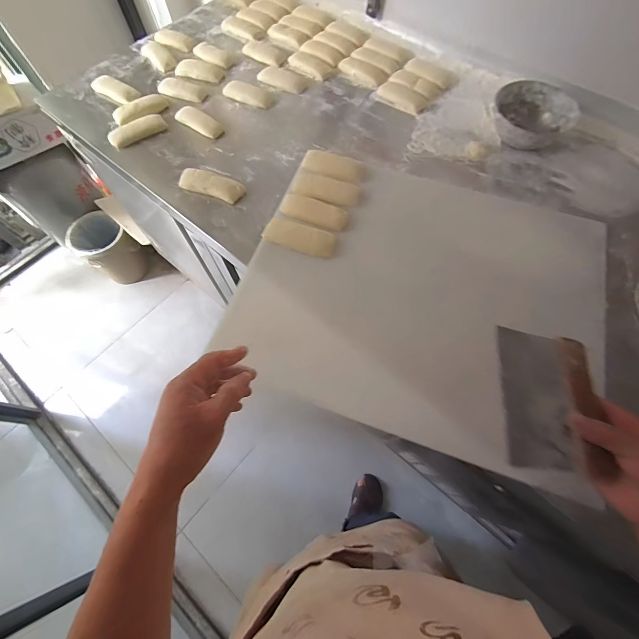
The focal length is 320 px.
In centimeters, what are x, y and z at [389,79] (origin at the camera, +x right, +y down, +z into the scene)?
(16.9, -58.1, 77.6)

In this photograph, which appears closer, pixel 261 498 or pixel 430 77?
pixel 430 77

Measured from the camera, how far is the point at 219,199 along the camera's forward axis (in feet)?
2.091

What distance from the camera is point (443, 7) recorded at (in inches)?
29.24

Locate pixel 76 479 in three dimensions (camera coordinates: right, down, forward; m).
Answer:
(-0.928, 0.610, 1.217)

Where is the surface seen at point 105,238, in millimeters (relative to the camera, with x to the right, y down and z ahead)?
(-1009, -379, 1498)

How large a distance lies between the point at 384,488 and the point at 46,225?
182.5 cm

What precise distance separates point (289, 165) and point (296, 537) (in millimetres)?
1246

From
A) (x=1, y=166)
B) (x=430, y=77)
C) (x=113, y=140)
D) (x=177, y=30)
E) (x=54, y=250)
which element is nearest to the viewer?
(x=113, y=140)

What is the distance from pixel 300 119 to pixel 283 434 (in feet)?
3.494

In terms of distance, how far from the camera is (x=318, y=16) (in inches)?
34.28

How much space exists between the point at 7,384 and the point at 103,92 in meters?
1.316

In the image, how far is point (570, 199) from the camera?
0.651 metres

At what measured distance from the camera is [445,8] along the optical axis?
29.14 inches

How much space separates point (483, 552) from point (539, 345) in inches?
45.40

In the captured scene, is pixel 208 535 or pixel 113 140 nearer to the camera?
pixel 113 140

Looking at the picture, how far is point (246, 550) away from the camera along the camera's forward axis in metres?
1.162

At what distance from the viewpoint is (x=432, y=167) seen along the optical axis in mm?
656

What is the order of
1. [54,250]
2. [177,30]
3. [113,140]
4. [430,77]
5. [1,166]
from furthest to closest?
[54,250]
[1,166]
[177,30]
[430,77]
[113,140]

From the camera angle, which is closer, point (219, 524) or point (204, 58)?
point (204, 58)

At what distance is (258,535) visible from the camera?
1186 millimetres

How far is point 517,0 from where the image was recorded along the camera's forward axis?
65.4 cm

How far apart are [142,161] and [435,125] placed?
25.93 inches
